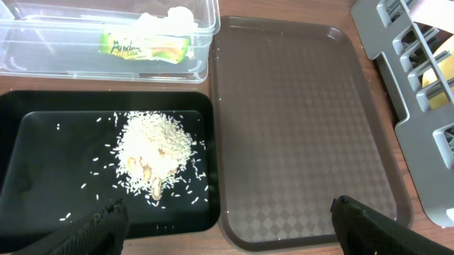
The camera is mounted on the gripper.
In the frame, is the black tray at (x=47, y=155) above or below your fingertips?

above

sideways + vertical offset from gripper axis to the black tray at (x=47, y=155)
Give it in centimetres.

23.6cm to the left, 9.1cm down

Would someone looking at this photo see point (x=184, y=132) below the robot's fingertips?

no

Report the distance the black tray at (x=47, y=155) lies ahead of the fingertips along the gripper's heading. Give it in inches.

7.1in

